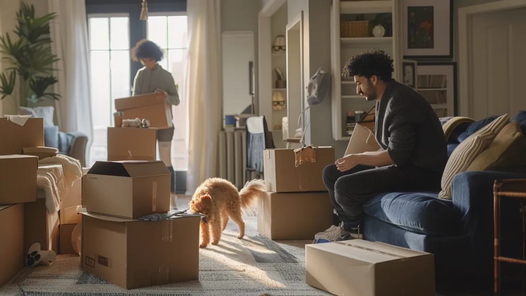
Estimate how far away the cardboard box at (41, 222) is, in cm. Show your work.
Edges: (42, 197), (42, 249)
True size ≈ 25.6 cm
Size in the image = 249 − 197 = 52 px
Focal length ≈ 540 px
Distance from the camera = focal length × true size ÷ size in the image = 540 × 25.6 ÷ 52 = 265.8 cm
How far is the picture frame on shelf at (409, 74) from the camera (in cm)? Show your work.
Edges: (410, 60), (410, 86)
True size ≈ 21.8 cm
Size in the image = 86 − 60 = 26 px
Distance from the camera = focal length × true size ÷ size in the image = 540 × 21.8 ÷ 26 = 452.8 cm
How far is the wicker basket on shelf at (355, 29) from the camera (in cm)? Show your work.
Edges: (340, 29), (369, 28)
True size ≈ 23.7 cm
Size in the image = √((369 − 340)² + (29 − 28)²) = 29 px
Distance from the camera = focal length × true size ÷ size in the image = 540 × 23.7 ÷ 29 = 441.3 cm
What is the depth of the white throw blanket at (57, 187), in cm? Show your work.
Edges: (54, 155), (54, 212)
True size ≈ 31.3 cm
Size in the image = 212 − 155 = 57 px
Distance from the camera = focal length × true size ÷ size in the image = 540 × 31.3 ÷ 57 = 296.5 cm
